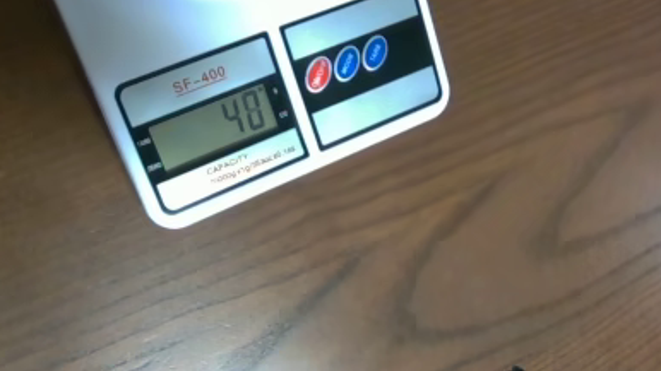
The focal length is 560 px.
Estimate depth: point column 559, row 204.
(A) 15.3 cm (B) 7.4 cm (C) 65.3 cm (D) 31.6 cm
D
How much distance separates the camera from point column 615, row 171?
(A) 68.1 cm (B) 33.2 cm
B
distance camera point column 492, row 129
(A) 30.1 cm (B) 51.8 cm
A
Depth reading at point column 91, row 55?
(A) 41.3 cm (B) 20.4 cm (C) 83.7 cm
B
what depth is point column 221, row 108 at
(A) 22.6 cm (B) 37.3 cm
A
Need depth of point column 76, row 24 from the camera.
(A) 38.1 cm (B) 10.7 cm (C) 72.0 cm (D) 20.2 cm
D
